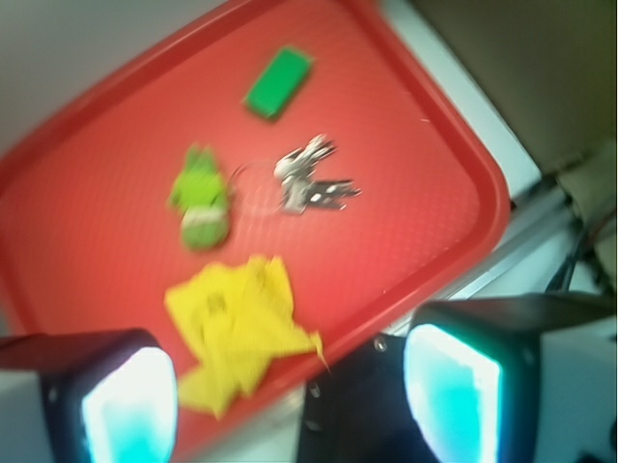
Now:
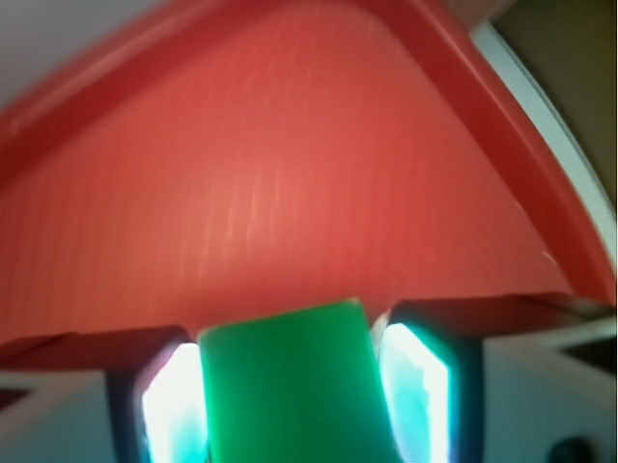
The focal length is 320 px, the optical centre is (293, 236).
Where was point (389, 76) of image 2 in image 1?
[338, 23]
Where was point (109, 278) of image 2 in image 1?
[193, 112]
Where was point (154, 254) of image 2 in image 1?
[214, 103]
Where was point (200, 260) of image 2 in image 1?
[234, 107]
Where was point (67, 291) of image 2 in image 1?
[173, 117]
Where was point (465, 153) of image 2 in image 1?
[379, 62]
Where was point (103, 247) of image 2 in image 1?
[192, 99]
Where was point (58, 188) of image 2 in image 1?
[174, 73]
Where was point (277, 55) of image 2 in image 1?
[280, 15]
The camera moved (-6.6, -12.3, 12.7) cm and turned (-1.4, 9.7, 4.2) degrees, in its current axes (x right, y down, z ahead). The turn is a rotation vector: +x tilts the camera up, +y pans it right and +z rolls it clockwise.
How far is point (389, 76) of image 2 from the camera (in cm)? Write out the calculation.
In image 1: (338, 23)
Lens distortion: too large to triangulate
Depth ≈ 14.6 cm
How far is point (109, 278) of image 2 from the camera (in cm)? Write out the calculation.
In image 1: (193, 112)
Lens distortion: small
With the camera's turn undone = (193, 112) rotated by (1.4, -9.7, -4.2) degrees = (118, 104)
Disparity in y = 104 - 278 = -174 px
Pixels from centre = 104 - 236 = -132 px
Depth = (focal length * move down - pixels from centre * move ahead) / disparity = (320 * (-12.3) - (-132) * 12.7) / (-174) = (-3936 - (-1676.4)) / (-174) = -2259.6 / (-174) = 13.0 cm
